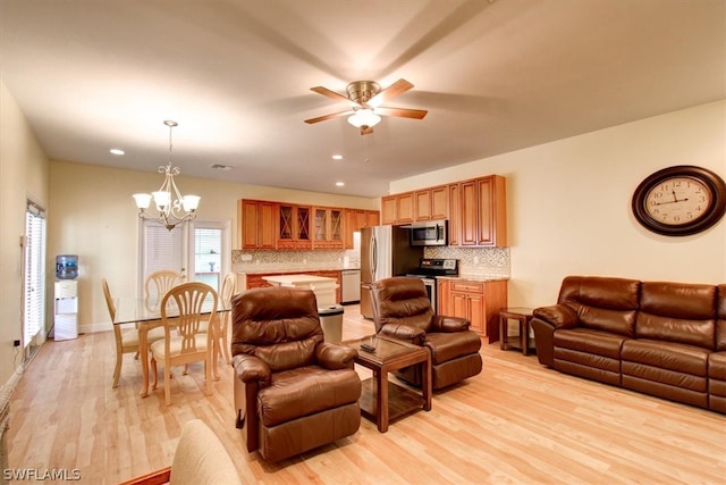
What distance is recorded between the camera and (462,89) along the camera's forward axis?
9.92 feet

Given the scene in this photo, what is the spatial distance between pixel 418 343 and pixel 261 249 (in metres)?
4.91

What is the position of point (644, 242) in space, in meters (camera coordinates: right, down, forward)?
(3.25, 0.00, 3.85)

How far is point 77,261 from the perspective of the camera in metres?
5.40

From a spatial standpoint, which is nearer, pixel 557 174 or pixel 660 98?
pixel 660 98

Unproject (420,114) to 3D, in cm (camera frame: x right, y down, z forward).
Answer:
(48, -107, 278)

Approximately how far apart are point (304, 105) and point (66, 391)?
3.65m

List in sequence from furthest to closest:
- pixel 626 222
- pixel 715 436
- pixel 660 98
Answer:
1. pixel 626 222
2. pixel 660 98
3. pixel 715 436

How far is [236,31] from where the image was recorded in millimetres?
2217

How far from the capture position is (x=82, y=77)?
2.77 meters

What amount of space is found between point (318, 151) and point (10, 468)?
4.20 meters

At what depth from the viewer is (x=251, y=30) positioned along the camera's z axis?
2205 mm

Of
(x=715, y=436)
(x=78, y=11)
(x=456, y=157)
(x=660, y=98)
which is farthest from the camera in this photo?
(x=456, y=157)

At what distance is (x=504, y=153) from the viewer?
511 centimetres

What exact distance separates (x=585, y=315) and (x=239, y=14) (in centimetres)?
445

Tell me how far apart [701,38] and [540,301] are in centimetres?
329

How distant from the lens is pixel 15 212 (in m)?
3.36

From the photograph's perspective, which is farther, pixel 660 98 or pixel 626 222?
pixel 626 222

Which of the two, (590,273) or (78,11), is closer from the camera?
(78,11)

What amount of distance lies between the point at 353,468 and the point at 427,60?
2.93 meters

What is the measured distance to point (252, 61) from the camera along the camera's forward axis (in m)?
2.57

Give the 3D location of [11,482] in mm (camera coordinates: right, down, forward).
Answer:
(-2124, 1448, 2020)

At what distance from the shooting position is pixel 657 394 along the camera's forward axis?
3041mm
